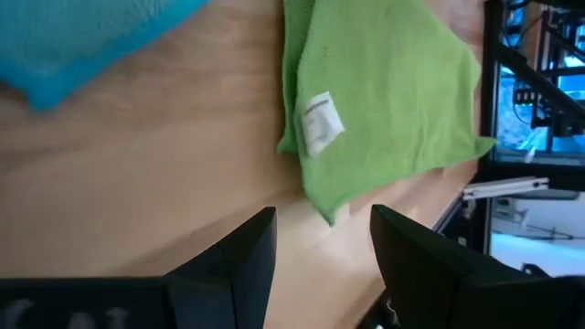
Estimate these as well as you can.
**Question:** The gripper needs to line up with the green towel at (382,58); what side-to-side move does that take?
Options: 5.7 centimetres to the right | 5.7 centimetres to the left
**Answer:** 5.7 centimetres to the right

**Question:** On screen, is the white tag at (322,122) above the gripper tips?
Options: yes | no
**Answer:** yes

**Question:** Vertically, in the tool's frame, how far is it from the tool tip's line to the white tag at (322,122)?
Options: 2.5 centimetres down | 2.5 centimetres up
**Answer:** 2.5 centimetres up

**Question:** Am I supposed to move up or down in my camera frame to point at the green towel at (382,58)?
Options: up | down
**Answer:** up

